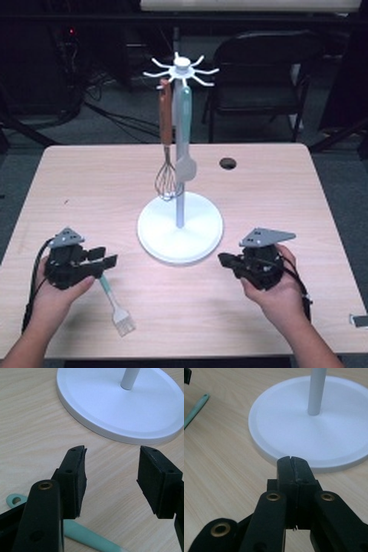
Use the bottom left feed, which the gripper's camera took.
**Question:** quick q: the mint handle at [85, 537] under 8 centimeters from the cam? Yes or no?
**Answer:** No

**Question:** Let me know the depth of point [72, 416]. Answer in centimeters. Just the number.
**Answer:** 21.5

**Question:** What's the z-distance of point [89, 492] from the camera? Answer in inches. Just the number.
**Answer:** 6.5

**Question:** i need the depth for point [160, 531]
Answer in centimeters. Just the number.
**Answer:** 15.8

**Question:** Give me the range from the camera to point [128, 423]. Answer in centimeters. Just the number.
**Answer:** 21.3

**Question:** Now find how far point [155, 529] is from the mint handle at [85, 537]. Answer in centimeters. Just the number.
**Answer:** 7.0

